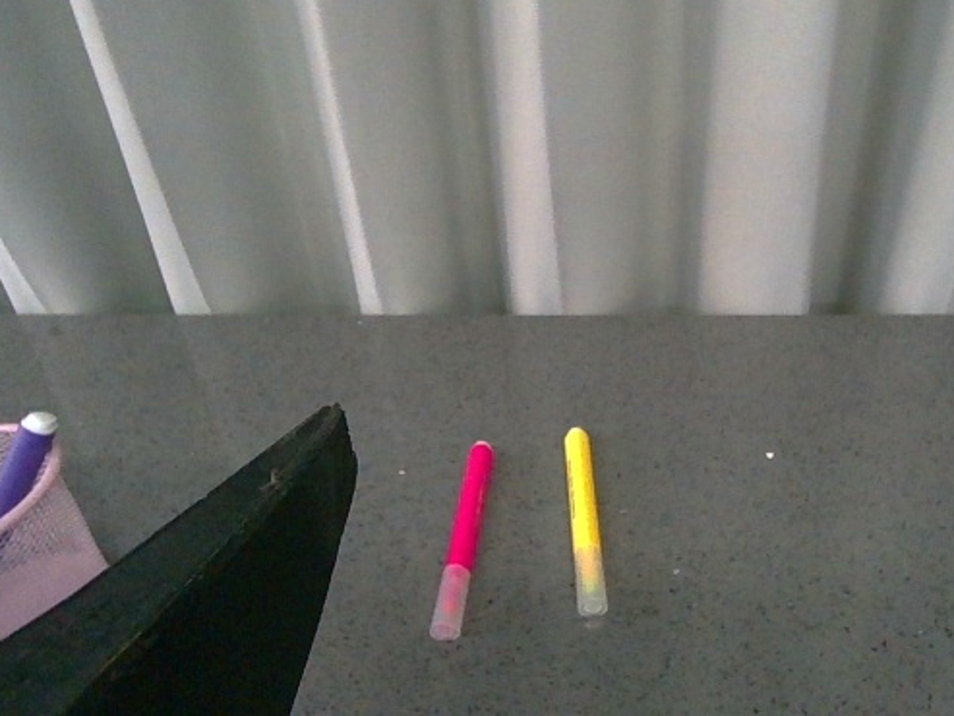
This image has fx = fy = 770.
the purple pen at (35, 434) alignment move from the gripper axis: 265 mm to the left, 175 mm down
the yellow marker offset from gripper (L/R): 13 mm to the left
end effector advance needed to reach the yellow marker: 225 mm
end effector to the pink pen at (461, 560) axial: 206 mm
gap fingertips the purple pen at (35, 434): 369 mm
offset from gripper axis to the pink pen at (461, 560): 81 mm to the left, 282 mm down
